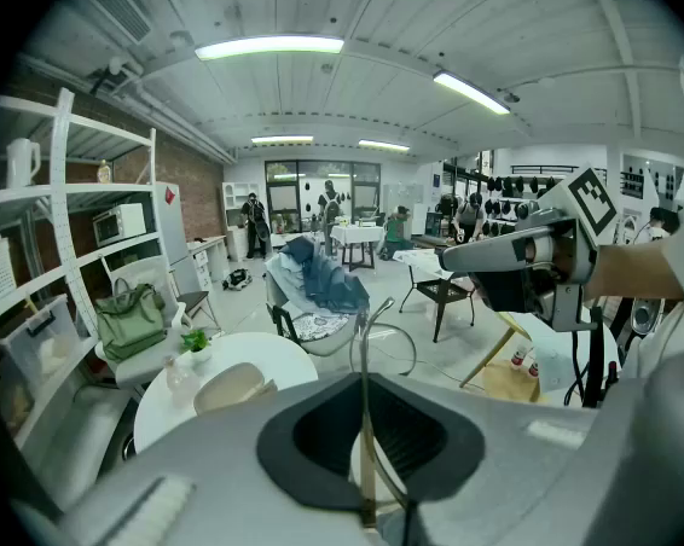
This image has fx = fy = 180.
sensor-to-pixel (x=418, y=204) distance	4.77 meters.
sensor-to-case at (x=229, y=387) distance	0.32 meters.
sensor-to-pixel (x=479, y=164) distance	4.30 meters.
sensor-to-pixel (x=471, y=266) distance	0.14 meters.
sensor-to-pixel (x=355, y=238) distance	2.66 meters.
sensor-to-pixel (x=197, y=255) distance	2.10 meters.
